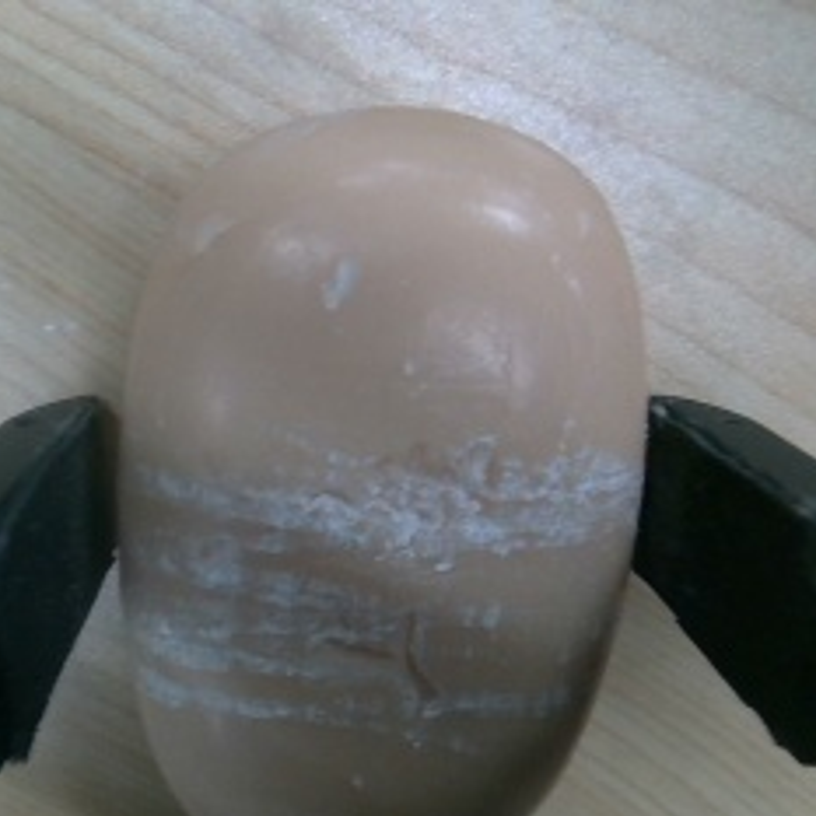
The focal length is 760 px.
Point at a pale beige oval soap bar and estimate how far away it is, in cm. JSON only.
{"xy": [383, 400], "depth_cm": 7.1}
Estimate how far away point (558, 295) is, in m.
0.072
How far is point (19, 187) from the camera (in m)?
0.090
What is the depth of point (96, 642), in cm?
10.5
